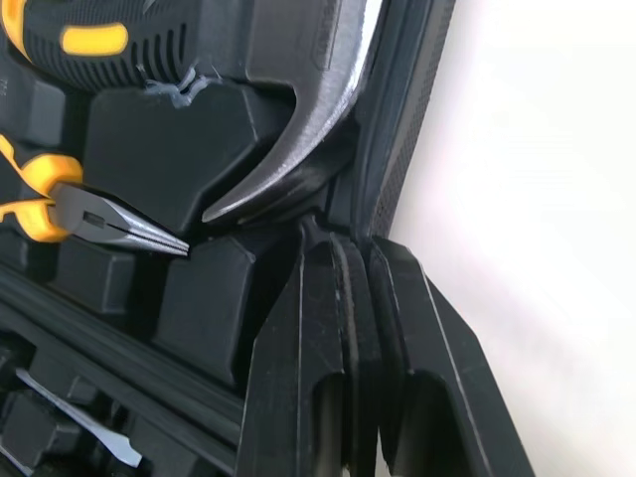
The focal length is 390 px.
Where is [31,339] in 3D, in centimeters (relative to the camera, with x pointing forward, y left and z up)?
(14.4, 10.7, -3.7)

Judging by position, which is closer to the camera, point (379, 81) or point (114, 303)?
point (379, 81)

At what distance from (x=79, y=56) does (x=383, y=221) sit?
121 millimetres

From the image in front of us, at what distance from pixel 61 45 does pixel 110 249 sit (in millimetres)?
77

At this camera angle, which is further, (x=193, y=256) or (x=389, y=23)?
(x=193, y=256)

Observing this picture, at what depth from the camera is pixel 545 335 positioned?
3.81 inches

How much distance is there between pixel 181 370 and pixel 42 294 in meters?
0.070

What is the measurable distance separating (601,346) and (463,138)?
0.216 feet

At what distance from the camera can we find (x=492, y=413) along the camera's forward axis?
0.177 feet

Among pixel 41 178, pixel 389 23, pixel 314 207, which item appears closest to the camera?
pixel 389 23

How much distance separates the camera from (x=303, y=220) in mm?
111

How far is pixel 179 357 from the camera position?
11.6cm

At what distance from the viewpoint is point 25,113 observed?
15.2 cm

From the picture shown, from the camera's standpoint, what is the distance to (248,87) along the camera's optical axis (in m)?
0.104

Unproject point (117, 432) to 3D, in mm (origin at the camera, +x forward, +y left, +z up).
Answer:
(125, 65, -63)

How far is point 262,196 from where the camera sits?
0.103 m

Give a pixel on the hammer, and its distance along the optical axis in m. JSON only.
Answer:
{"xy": [299, 160], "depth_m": 0.096}

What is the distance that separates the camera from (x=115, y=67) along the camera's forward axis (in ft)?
0.415
